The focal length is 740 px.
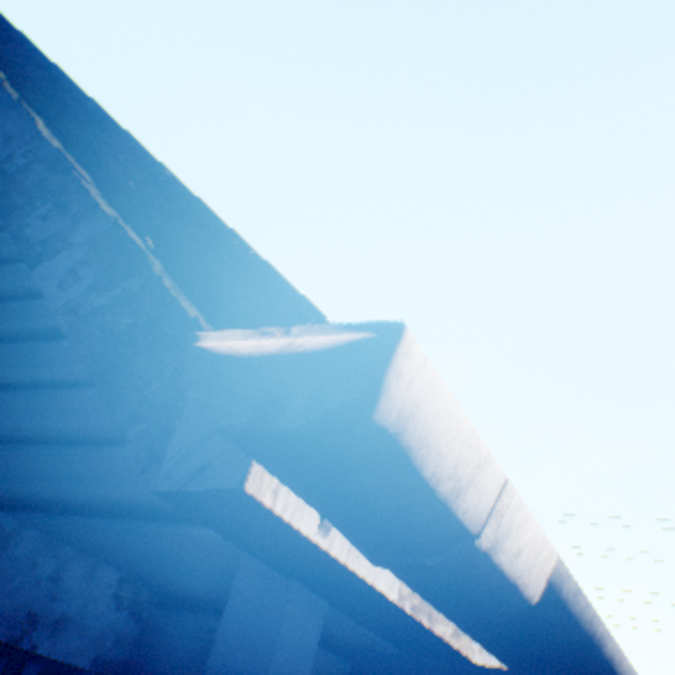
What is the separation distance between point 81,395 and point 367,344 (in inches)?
53.9

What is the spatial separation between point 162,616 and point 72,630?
0.19 metres

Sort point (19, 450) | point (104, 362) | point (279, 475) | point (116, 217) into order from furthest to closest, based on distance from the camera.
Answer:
point (19, 450), point (116, 217), point (104, 362), point (279, 475)

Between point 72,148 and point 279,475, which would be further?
point 72,148

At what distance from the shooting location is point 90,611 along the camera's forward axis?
134cm

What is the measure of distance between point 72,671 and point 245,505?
62 centimetres

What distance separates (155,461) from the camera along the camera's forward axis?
1096 mm

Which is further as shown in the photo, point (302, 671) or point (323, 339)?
point (302, 671)

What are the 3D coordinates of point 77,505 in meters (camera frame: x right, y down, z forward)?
(-0.57, 0.37, 1.73)

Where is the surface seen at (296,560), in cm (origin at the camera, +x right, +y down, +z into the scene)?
(-6, 37, 124)

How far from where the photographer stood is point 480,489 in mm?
978

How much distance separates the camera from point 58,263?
5.06 ft

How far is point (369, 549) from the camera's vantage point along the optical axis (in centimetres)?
105

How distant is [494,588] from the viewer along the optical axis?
114 centimetres

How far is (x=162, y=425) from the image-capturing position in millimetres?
1134

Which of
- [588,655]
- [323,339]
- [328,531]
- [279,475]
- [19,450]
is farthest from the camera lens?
[19,450]

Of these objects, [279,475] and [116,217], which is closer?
[279,475]

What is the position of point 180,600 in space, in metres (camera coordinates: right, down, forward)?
(-0.29, 0.50, 1.45)

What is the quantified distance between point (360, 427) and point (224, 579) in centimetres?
79

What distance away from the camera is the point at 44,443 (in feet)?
6.25

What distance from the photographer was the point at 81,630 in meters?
1.32

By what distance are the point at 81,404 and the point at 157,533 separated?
0.50 m

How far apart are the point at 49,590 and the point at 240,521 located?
38 cm
